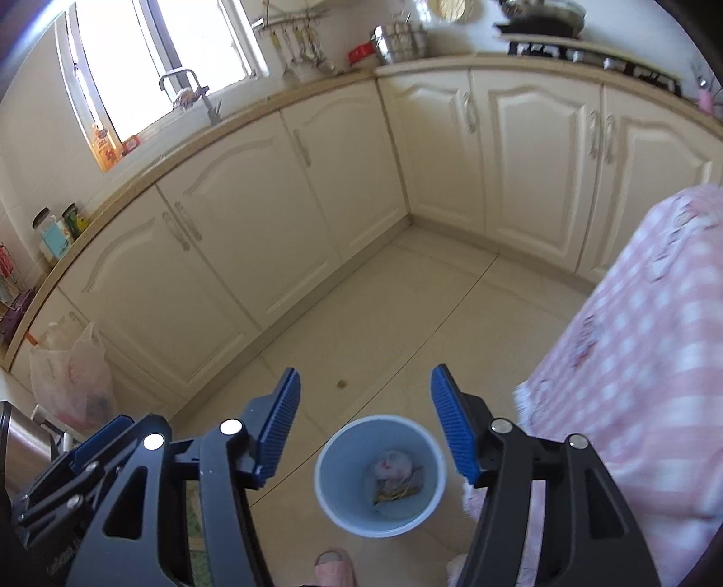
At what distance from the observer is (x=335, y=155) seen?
2.976 ft

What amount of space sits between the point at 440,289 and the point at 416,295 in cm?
9.5

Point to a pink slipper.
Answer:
(331, 565)

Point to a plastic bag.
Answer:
[72, 384]

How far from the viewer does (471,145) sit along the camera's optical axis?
80.2 cm

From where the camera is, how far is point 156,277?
658 millimetres

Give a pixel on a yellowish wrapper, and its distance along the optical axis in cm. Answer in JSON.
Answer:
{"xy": [398, 492], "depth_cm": 57.2}

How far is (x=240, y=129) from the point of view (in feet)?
2.102

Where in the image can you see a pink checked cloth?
(633,361)

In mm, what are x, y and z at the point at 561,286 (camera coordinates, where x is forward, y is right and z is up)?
(885, 764, 63)

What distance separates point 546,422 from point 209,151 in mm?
931

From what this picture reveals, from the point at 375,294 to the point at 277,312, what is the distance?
0.393m

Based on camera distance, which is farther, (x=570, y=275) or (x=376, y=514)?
(x=570, y=275)

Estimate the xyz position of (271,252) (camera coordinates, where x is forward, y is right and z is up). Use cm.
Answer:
(91.2, -31.9, 17.2)

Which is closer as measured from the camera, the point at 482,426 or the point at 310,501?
the point at 482,426

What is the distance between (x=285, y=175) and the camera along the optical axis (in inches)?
32.13

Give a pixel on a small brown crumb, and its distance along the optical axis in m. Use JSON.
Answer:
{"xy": [340, 384], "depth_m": 0.888}

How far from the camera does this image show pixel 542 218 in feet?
2.583

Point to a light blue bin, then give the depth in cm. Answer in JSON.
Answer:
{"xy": [336, 479], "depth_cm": 52.3}

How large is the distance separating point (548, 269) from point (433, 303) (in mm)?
486

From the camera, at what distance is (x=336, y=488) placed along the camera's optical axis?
0.504 m

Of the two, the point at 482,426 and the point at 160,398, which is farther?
the point at 160,398

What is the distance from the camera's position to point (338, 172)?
0.950 metres
